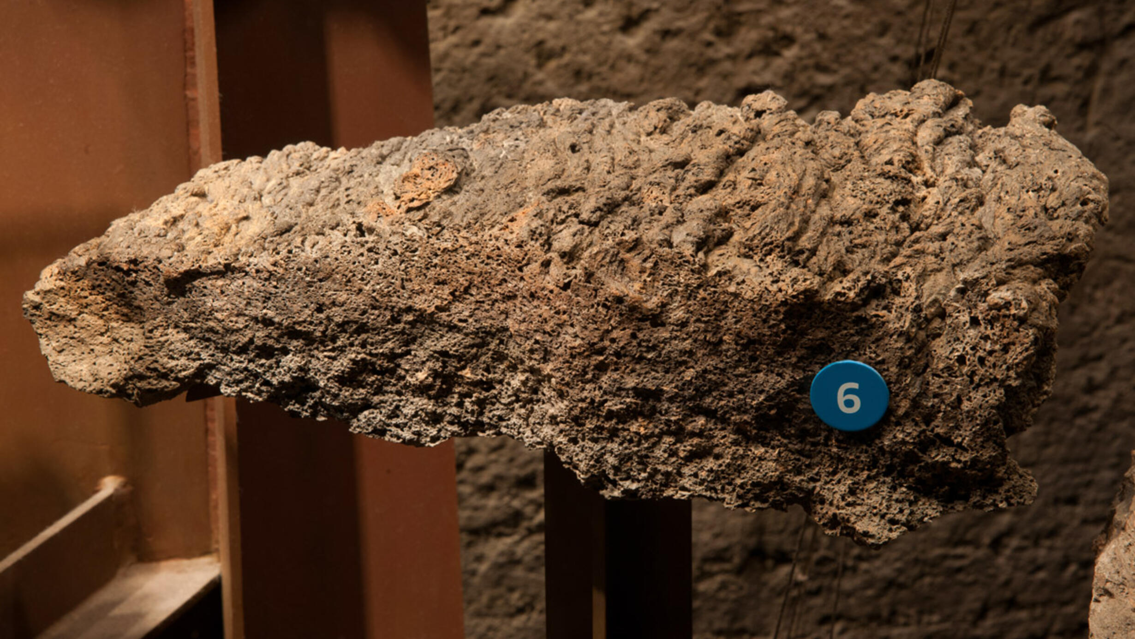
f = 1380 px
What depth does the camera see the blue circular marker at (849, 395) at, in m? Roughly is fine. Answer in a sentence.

The blue circular marker at (849, 395) has a depth from the camera of 0.71 m.

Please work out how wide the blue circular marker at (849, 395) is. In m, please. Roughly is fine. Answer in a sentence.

In reality, the blue circular marker at (849, 395) is 0.04 m wide.

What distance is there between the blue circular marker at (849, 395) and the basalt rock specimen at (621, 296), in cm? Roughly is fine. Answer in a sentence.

Measured point to point, the blue circular marker at (849, 395) and the basalt rock specimen at (621, 296) are 13 cm apart.

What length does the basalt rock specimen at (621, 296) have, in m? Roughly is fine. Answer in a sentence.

A ruler laid along the basalt rock specimen at (621, 296) would read about 0.55 m.

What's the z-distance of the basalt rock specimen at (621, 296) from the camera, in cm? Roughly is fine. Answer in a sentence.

The basalt rock specimen at (621, 296) has a depth from the camera of 72 cm.

